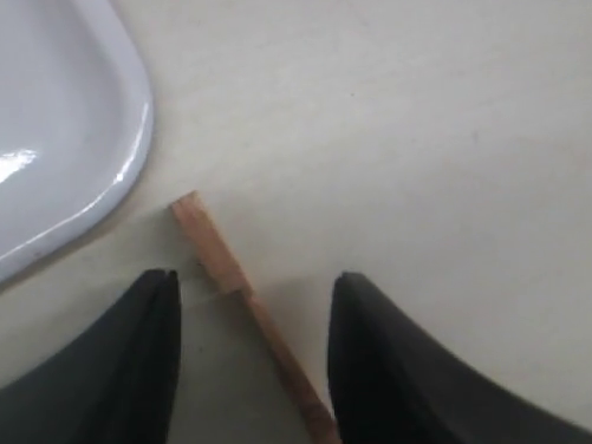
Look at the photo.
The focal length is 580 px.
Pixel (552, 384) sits 15.9 cm from the camera.
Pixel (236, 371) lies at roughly 14.4 cm from the camera.
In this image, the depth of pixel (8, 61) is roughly 13.1 cm.
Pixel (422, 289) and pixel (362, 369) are 6.0 cm apart.
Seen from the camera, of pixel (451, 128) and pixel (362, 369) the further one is pixel (451, 128).
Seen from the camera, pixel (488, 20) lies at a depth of 15.4 cm.
